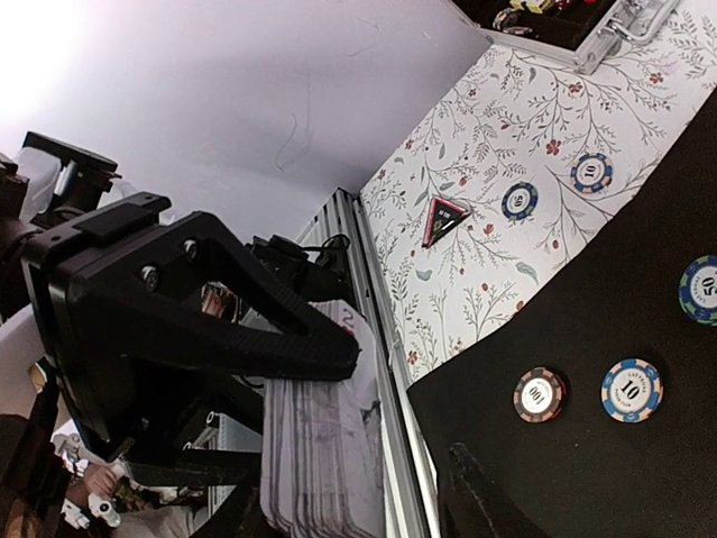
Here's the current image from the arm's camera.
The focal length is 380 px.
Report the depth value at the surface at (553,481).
0.216 m
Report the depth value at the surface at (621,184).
0.253 m
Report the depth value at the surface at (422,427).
0.310 m
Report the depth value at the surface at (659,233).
0.214 m
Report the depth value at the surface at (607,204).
0.260 m
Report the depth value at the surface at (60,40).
0.385 m
